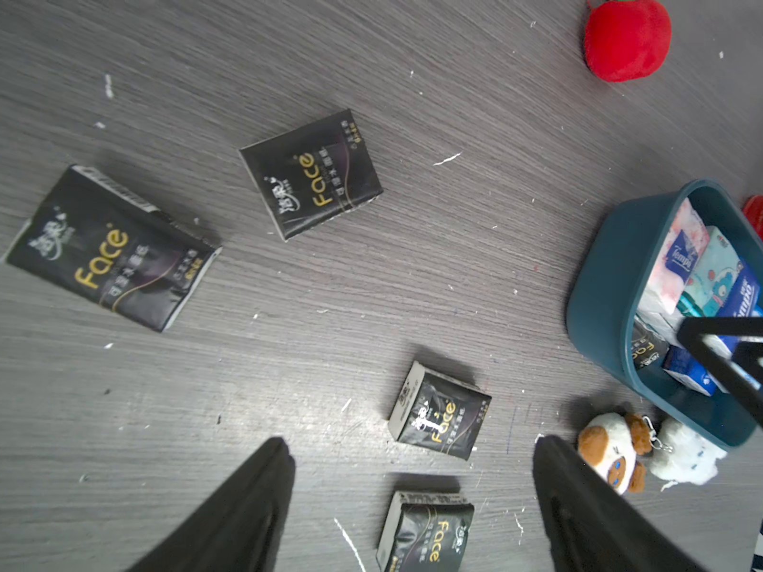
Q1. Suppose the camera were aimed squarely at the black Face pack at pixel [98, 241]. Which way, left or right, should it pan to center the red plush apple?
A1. right

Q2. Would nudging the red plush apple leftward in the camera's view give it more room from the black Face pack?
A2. no

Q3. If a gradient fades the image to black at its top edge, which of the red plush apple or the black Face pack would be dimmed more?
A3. the red plush apple

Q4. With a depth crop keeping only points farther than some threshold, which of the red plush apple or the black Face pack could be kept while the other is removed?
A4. the red plush apple

